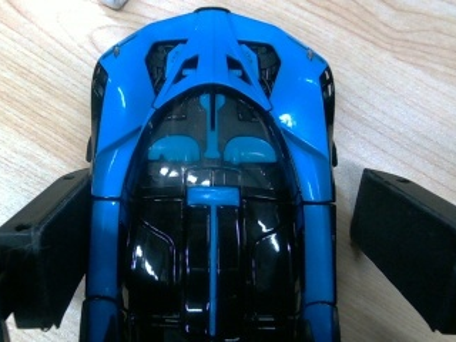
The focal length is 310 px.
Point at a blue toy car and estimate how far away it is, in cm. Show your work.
Pixel: (211, 147)
Endpoints: (91, 174), (331, 174)
Size in the image = 331 - 91 = 240 px
Real size: about 6.0 cm
Distance from the camera = focal length * real size / size in the image = 310 * 6.0 / 240 = 7.8 cm
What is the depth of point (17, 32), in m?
0.115
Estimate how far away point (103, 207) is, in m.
0.071
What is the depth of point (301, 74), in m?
0.085
